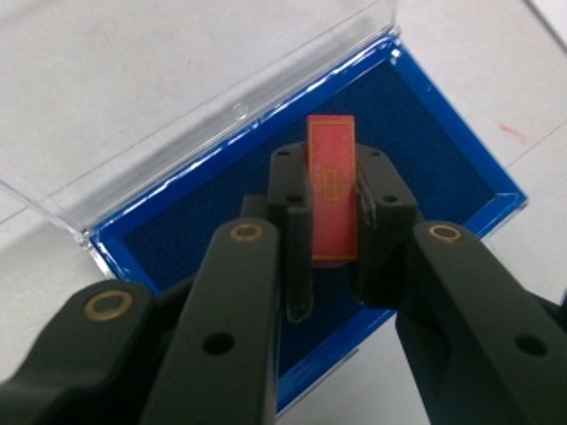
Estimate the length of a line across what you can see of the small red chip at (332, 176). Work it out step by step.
Actual size ≈ 3.9 cm
Edge pixels: (332, 115), (332, 262)
Size in pixels = 262 - 115 = 147 px
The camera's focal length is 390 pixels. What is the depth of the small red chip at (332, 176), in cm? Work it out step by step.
Depth = focal length * actual size / size in pixels = 390 * 3.9 / 147 = 10.3 cm
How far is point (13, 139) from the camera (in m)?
0.140
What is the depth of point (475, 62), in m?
0.168
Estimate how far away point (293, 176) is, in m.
0.099
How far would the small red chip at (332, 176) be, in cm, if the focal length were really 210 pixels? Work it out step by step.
Depth = focal length * actual size / size in pixels = 210 * 3.9 / 147 = 5.6 cm
